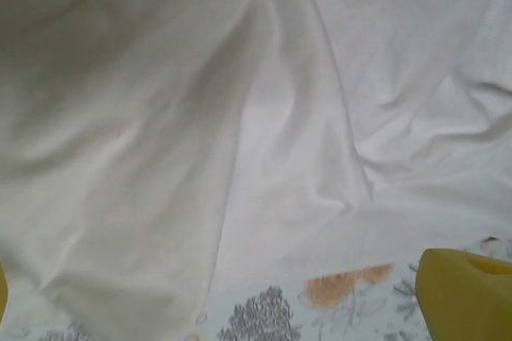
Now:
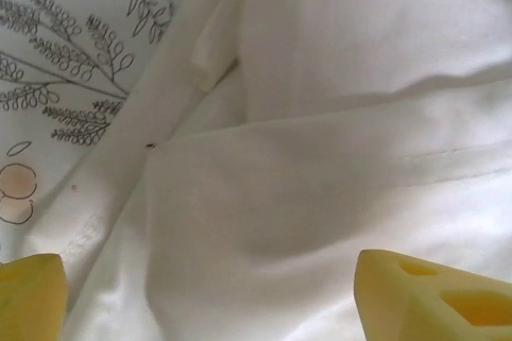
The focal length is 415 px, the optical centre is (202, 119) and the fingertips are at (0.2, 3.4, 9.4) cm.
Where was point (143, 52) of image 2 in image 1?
out of view
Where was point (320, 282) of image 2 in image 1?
[74, 148]
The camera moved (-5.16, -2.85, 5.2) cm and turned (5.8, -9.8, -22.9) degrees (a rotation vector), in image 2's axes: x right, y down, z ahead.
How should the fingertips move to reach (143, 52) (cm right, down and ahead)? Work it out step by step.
In image 1: out of view, so can't triangulate
Depth by eye ≈ 11.7 cm
Right of the camera = (x - centre x) * depth / focal length = (143 - 202) * 11.7 / 415 = -1.7 cm
Down from the camera = (y - centre y) * depth / focal length = (52 - 119) * 11.7 / 415 = -1.9 cm
From the fingertips = (right, down, depth) - fingertips = (-1.7, -1.9, 11.7) - (0.2, 3.4, 9.4) = (-1.9, -5.3, 2.3) cm
Between the fingers? no
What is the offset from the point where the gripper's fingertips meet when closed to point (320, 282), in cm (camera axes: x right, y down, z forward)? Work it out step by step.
In image 1: (74, 148)
Lens distortion: small
With the camera's turn undone = (74, 148) rotated by (-5.8, 9.8, 22.9) degrees = (137, 151)
Disparity in x = 137 - 320 = -183 px
Pixels from centre = 137 - 202 = -65 px
Depth = (focal length * move right - pixels from centre * move ahead) / disparity = (415 * (-5.16) - (-65) * 5.2) / (-183) = (-2141.4 - (-338)) / (-183) = -1803.4 / (-183) = 9.9 cm
Right of the camera = (x - centre x) * depth / focal length = (320 - 202) * 9.9 / 415 = 2.8 cm
Down from the camera = (y - centre y) * depth / focal length = (282 - 119) * 9.9 / 415 = 3.9 cm
From the fingertips = (right, down, depth) - fingertips = (2.8, 3.9, 9.9) - (0.2, 3.4, 9.4) = (2.6, 0.5, 0.5) cm
Between the fingers? maybe
